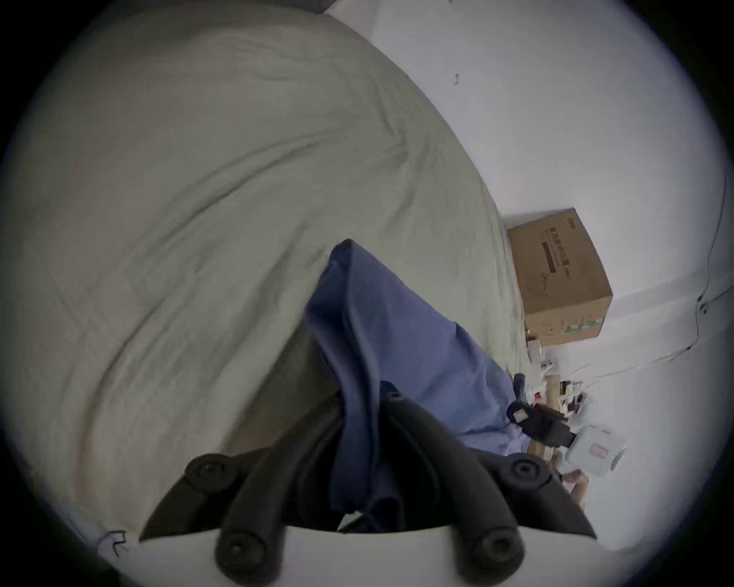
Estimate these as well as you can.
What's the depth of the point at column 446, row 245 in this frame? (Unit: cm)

The point at column 446, row 245 sits about 26.7 centimeters away.

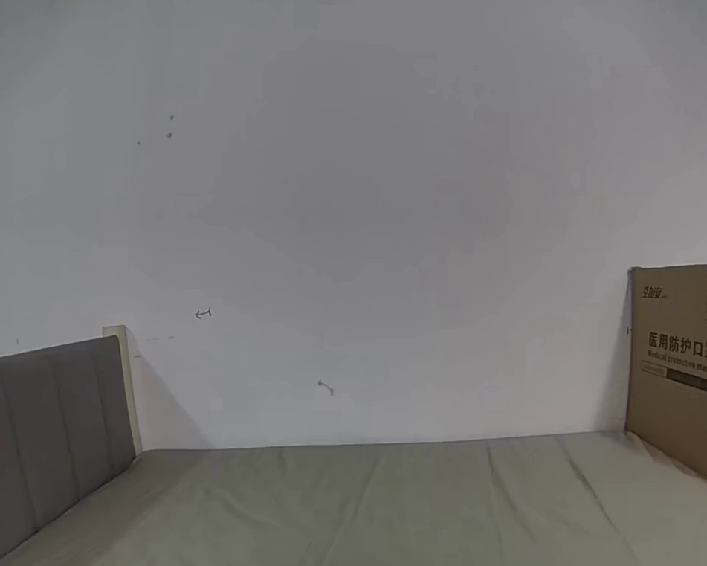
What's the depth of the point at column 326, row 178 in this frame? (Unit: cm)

The point at column 326, row 178 sits about 114.8 centimeters away.

